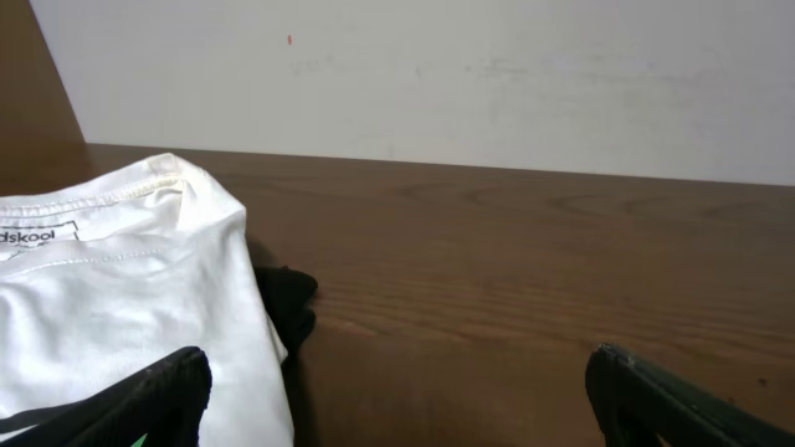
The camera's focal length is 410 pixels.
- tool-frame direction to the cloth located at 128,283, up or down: down
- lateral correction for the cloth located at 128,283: left
